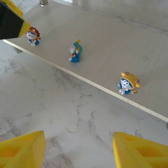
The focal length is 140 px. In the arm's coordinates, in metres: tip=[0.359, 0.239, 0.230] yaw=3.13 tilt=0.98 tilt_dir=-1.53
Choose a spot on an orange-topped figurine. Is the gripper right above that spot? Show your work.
Orange-topped figurine: pixel (127, 83)
Going straight down, the gripper lands at: (87, 158)
Offset right in the picture ≈ 0.076 m
Offset up in the picture ≈ 0.109 m
Picture right, in the arm's axes = (cos(yaw), sin(yaw)) = (cos(3.13), sin(3.13)) = (-1.000, 0.012)
Picture up, in the arm's axes = (-sin(yaw), cos(yaw)) = (-0.012, -1.000)
Move = offset right · picture right + offset up · picture up = 0.076 · (-1.000, 0.012) + 0.109 · (-0.012, -1.000) = (-0.077, -0.108) m
Goal = tip + move = (0.359, 0.239) + (-0.077, -0.108) = (0.282, 0.131) m
Length of the move = √((-0.077)² + (-0.108)²) = 0.133 m
Lined up (within 0.02 m)? 0.133 ≥ 0.02, so no
